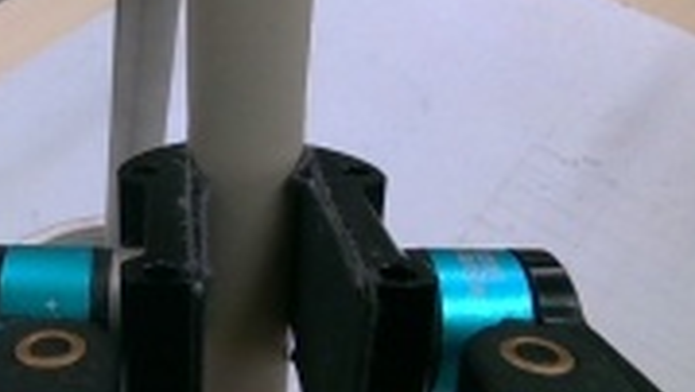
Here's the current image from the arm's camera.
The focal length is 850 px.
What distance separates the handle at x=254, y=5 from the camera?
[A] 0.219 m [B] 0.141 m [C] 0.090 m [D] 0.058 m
[C]
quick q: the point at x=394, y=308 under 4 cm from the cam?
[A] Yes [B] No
[B]
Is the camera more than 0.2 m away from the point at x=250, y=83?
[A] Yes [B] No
[B]
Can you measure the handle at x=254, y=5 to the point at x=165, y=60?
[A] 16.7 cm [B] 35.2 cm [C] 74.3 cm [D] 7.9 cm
[A]
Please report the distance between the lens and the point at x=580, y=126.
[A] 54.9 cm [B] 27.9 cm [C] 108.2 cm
[A]
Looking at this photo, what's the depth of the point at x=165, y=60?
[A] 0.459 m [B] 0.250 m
[B]
